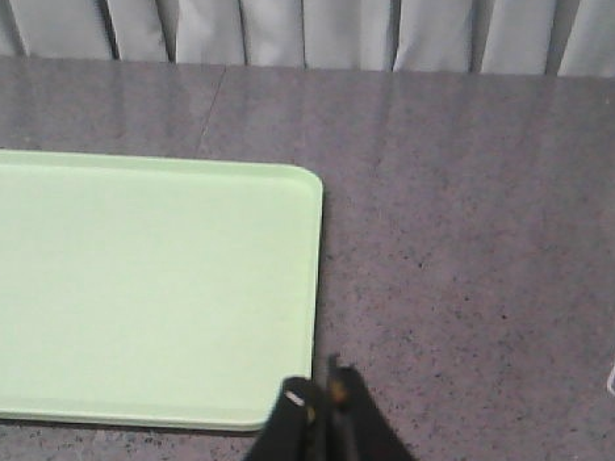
Query: How far do you reckon pixel [489, 281] is from pixel [155, 25]? Give it in centimetres. Number only.
Result: 49.1
Query: Could you estimate how far pixel [9, 428] is from the camera? Give it in centimetres. Number only.
Result: 34.3
Query: How much distance separates the camera from pixel [326, 37]? Give it in centimetres. Number only.
Result: 72.0
Query: Could you tell me how far apart pixel [339, 419] and pixel [9, 428] really are? Give it in centimetres. Number only.
Result: 30.7
Query: Give me the depth of pixel [528, 397]. Give it in centimetres. Number only.
Result: 36.6
Query: Which of these is closer to the viewer: pixel [155, 25] or pixel [429, 185]?
Result: pixel [429, 185]
Query: What's the camera's distance to pixel [339, 419]? Give it in centimetres. Number only.
Result: 9.3
Query: Distance of pixel [489, 281] from the lens? Give it in centimetres. Number only.
Result: 44.6
